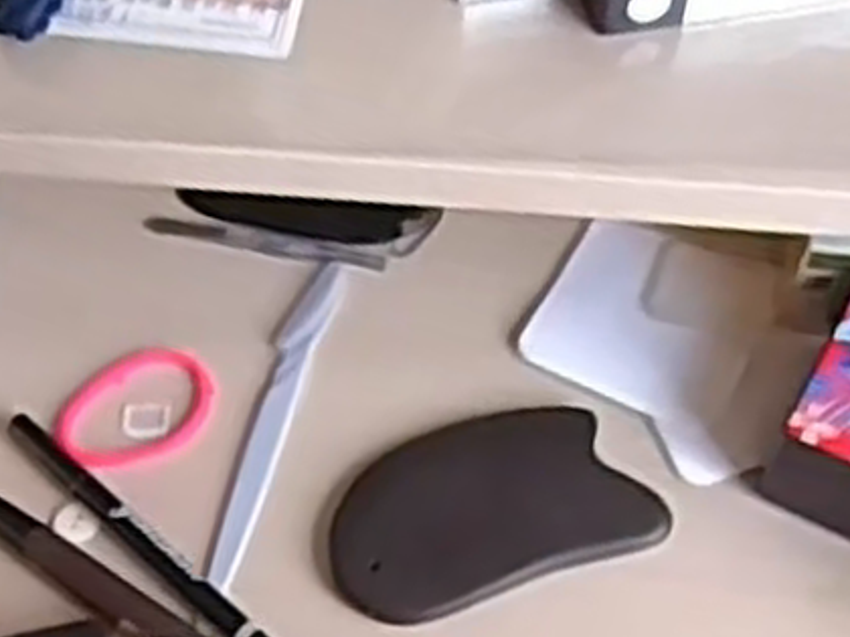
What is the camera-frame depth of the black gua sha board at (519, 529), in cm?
48.9
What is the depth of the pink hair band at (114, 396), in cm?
51.9
